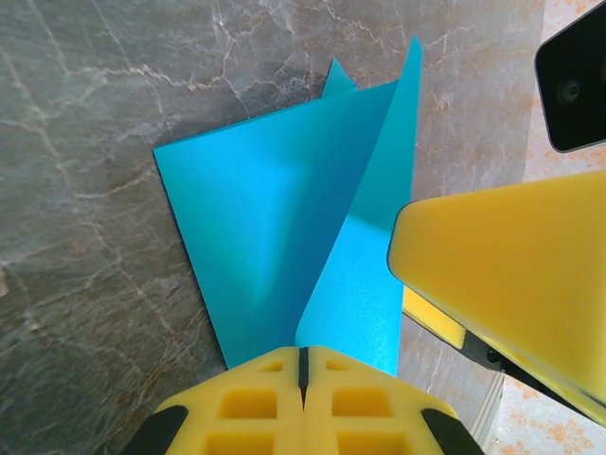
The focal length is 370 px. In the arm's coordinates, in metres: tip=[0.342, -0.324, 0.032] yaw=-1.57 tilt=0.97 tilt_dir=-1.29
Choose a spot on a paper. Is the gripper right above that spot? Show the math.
Paper: at (261, 190)
Where the gripper would land: (249, 344)
Offset right in the picture: about -0.005 m (measured in the arm's xy plane; from this camera angle, the point appears right of the landing spot)
Offset up in the picture: about 0.045 m
Picture right, in the arm's axes = (cos(yaw), sin(yaw)) = (cos(-1.57), sin(-1.57)) = (0.001, -1.000)
Picture up, in the arm's axes = (-sin(yaw), cos(yaw)) = (1.000, 0.001)
Move = offset right * picture right + offset up * picture up = -0.005 * (0.001, -1.000) + 0.045 * (1.000, 0.001) = (0.045, 0.005) m
New position = tip + move = (0.342, -0.324) + (0.045, 0.005) = (0.387, -0.319) m
Length of the move = sqrt(0.045^2 + 0.005^2) = 0.045 m
Lined up (within 0.02 m)? 0.045 >= 0.02, so no
